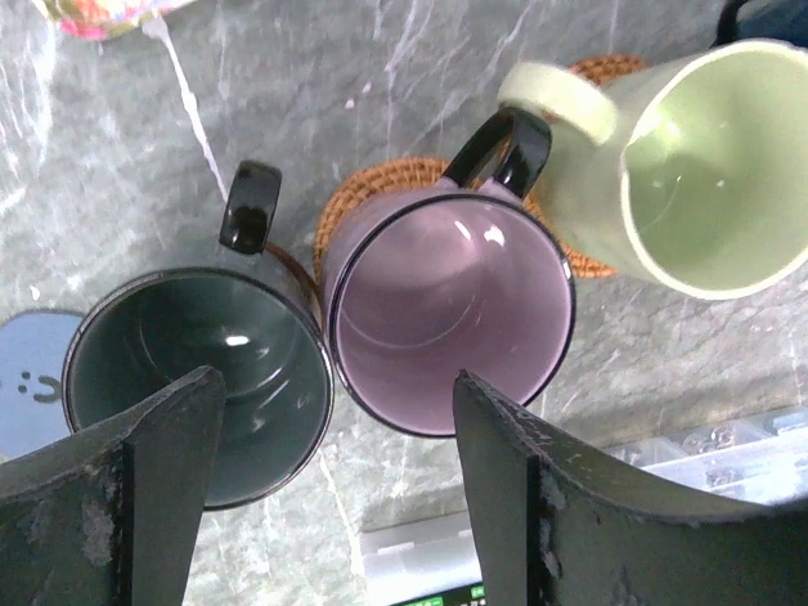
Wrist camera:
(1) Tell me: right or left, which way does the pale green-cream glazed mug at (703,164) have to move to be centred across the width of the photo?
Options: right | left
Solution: left
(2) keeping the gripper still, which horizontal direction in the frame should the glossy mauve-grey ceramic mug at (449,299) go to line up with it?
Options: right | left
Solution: left
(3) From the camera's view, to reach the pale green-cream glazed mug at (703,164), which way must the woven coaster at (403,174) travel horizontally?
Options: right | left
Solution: right
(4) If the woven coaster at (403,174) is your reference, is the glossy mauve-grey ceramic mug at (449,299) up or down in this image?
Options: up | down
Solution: down
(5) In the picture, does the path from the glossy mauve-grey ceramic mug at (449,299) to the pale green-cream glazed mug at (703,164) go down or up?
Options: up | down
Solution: up
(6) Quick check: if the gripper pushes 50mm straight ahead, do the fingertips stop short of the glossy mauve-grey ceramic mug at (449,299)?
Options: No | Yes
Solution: Yes
